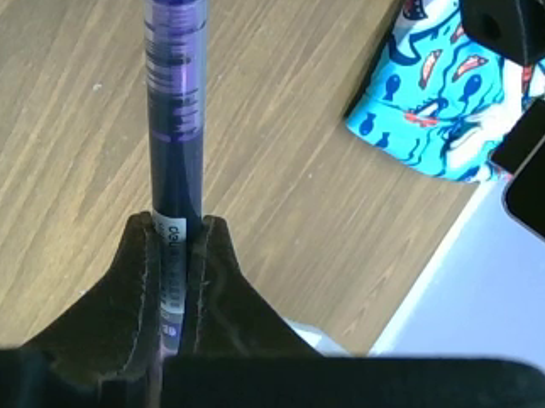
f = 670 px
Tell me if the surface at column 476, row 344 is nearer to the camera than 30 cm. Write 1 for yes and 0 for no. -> 0
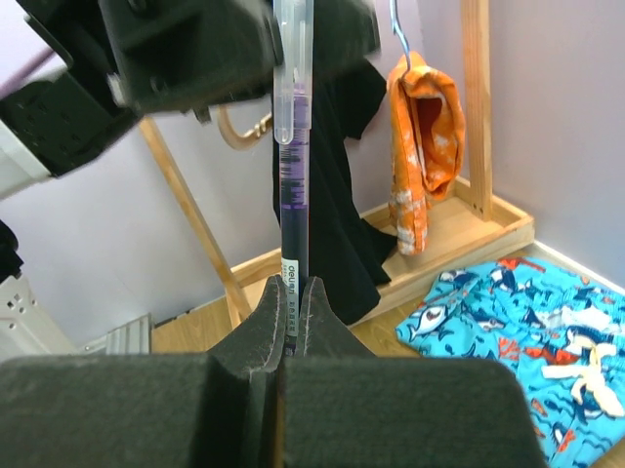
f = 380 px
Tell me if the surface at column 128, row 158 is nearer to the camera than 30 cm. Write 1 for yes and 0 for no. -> 0
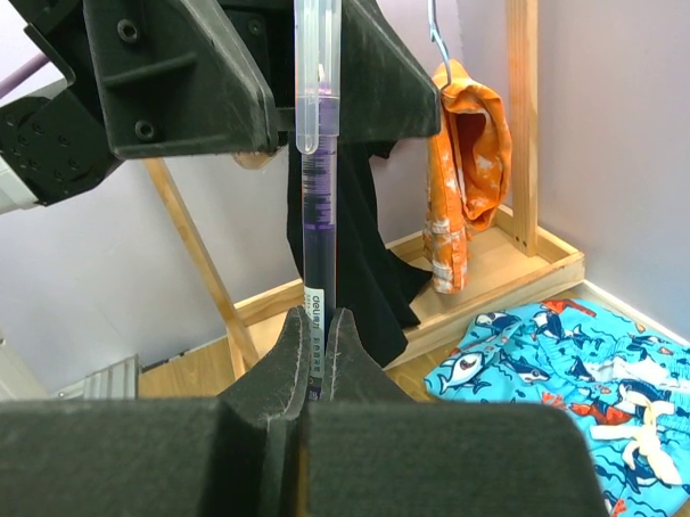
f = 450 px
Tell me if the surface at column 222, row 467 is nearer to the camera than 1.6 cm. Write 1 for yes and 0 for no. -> 0
